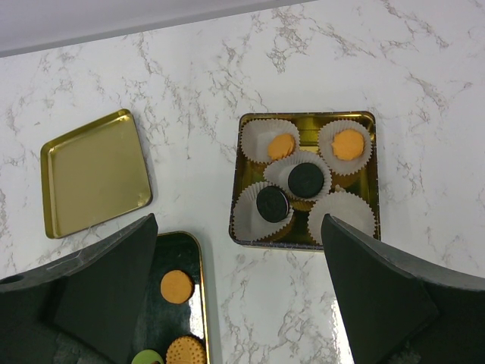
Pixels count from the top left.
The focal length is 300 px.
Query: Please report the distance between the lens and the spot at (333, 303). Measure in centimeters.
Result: 35.3
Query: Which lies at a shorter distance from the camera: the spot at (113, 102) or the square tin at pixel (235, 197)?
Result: square tin at pixel (235, 197)
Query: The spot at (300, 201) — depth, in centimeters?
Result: 38.1
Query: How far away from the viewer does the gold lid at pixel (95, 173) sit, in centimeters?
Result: 47.7
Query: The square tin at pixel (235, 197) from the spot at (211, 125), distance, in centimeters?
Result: 14.6
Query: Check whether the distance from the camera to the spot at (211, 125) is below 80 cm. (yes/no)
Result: yes
